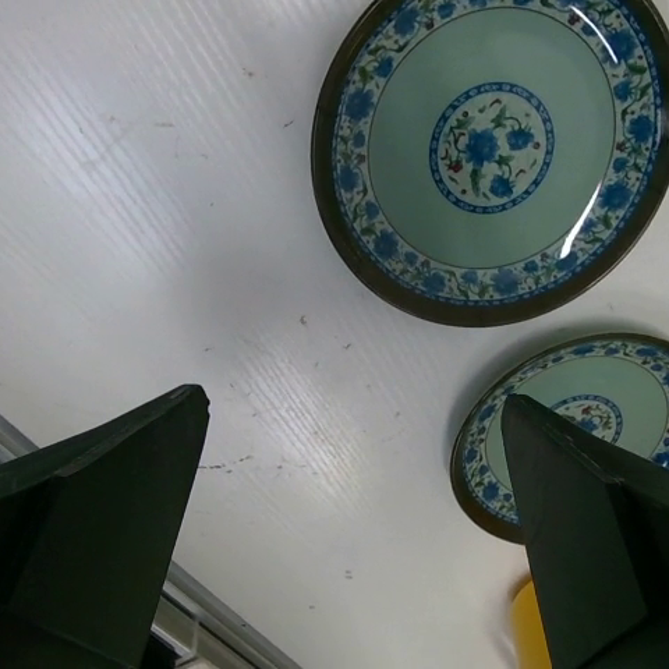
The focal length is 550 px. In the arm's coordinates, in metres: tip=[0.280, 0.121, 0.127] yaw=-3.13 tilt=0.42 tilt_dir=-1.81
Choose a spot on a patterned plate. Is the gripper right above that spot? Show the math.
Patterned plate: pixel (495, 142)
Spot straight below the gripper: (334, 260)
Offset right in the image ≈ 0.069 m
Offset up in the image ≈ 0.052 m
Image right, in the arm's axes = (cos(yaw), sin(yaw)) = (cos(-3.13), sin(-3.13)) = (-1.000, -0.012)
Image up, in the arm's axes = (-sin(yaw), cos(yaw)) = (0.012, -1.000)
Move = offset right · image right + offset up · image up = 0.069 · (-1.000, -0.012) + 0.052 · (0.012, -1.000) = (-0.068, -0.053) m
Target = tip + move = (0.280, 0.121) + (-0.068, -0.053) = (0.212, 0.068) m
Length of the move = √((-0.068)² + (-0.053)²) = 0.086 m
Lined up (within 0.02 m)? 0.086 ≥ 0.02, so no
